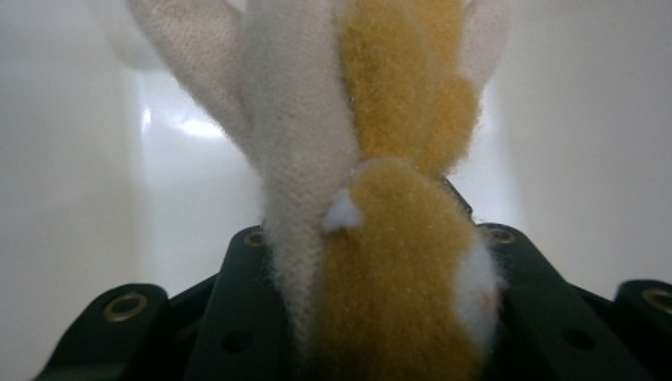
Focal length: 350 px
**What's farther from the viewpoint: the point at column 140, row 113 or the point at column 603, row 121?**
The point at column 603, row 121 is further away.

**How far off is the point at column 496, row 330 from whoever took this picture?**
I'd estimate 0.061m.

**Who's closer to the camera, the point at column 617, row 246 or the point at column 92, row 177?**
That would be the point at column 92, row 177.

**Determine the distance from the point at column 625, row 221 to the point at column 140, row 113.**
I'd say 0.262m.

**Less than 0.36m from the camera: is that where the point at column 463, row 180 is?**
yes

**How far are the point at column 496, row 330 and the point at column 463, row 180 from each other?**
approx 0.129m

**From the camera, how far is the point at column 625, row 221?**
The depth is 0.189m.

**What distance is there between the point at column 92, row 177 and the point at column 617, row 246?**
It's about 0.268m.

